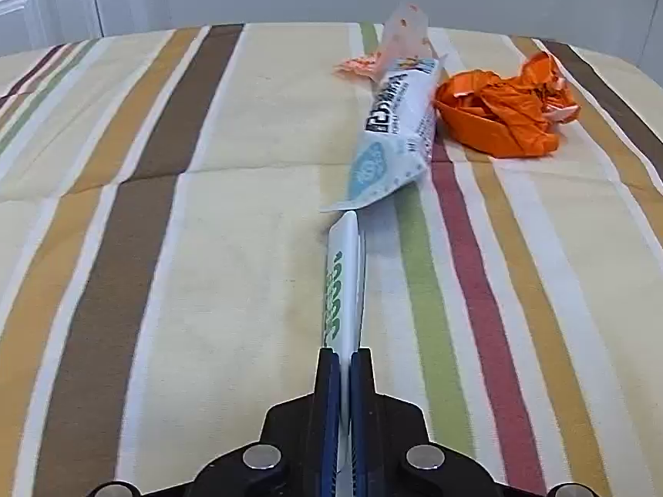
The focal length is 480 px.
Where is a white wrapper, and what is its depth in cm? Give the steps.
Position in the image: (398, 133)
Endpoints: (364, 127), (429, 154)
Size in the image = sqrt((429 - 364)^2 + (154 - 127)^2) = 70 px
Real size: about 3.0 cm
Distance from the camera = focal length * real size / size in the image = 480 * 3.0 / 70 = 20.6 cm
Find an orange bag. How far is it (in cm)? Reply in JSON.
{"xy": [488, 112], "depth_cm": 22.5}
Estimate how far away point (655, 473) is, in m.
0.118
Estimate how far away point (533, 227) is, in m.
0.196
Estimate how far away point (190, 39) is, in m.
0.344
